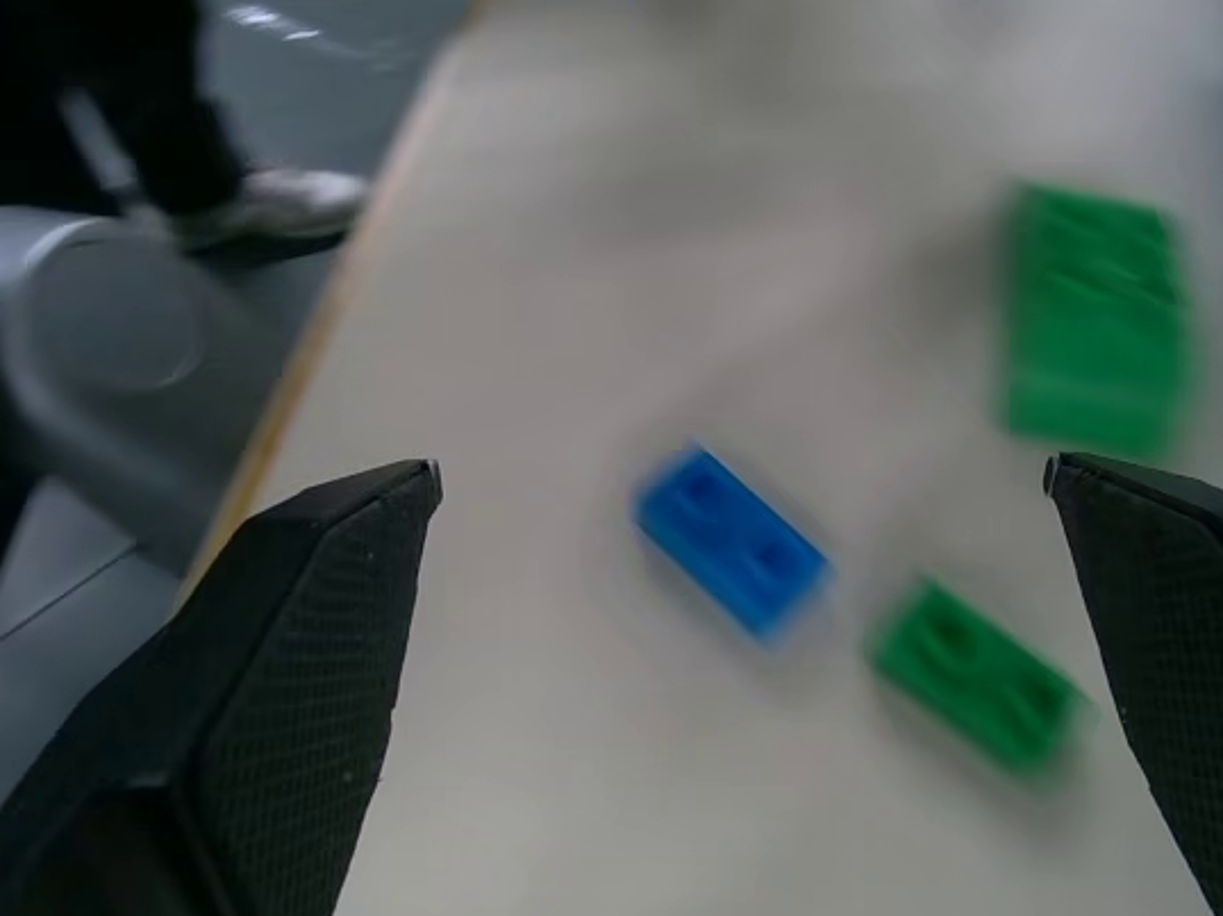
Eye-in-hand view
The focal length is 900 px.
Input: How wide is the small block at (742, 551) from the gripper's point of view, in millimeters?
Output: 17 mm
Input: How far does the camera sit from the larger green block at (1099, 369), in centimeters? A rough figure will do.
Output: 17 cm
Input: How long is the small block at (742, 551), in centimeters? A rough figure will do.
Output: 3 cm
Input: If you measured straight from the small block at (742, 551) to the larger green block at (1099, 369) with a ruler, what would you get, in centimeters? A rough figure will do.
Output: 8 cm
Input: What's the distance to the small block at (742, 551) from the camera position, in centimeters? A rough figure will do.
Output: 15 cm
